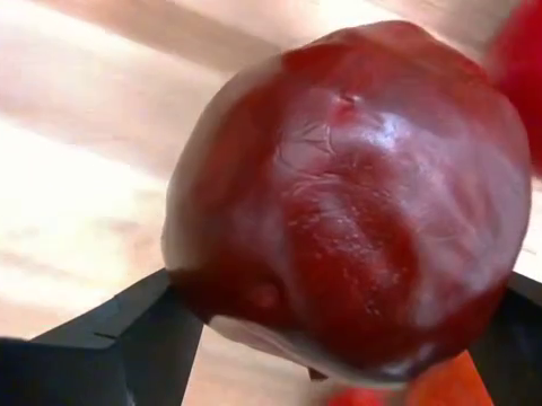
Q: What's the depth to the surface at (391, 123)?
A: Approximately 6.2 cm.
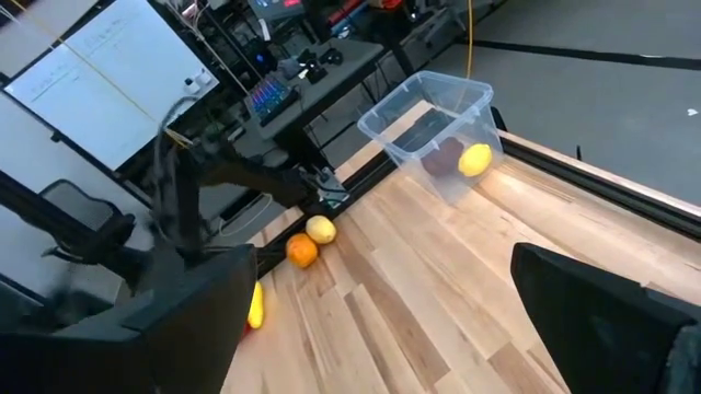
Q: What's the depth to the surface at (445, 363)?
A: Approximately 46.9 cm.
